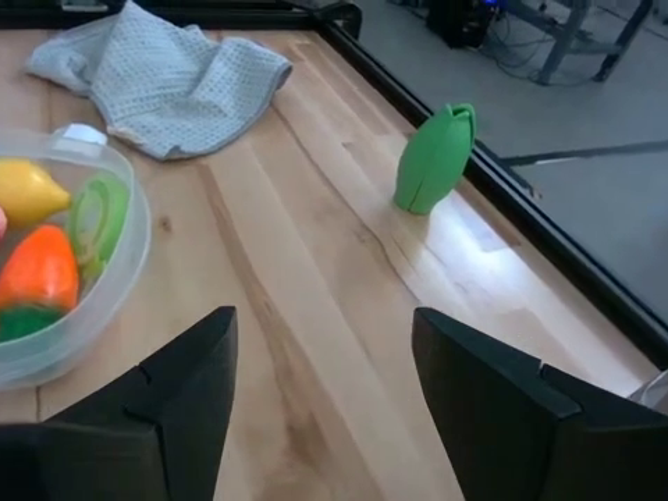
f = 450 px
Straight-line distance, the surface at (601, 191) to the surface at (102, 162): 2552 millimetres.
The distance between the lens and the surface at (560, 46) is 3235 millimetres.
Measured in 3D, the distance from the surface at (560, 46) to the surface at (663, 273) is 1962 millimetres.
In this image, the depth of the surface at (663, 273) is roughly 1976 millimetres.
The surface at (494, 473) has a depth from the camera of 77 millimetres.
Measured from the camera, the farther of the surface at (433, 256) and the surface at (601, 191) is the surface at (601, 191).
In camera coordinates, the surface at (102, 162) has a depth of 280 millimetres.
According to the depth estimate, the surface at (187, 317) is 270 millimetres from the camera.
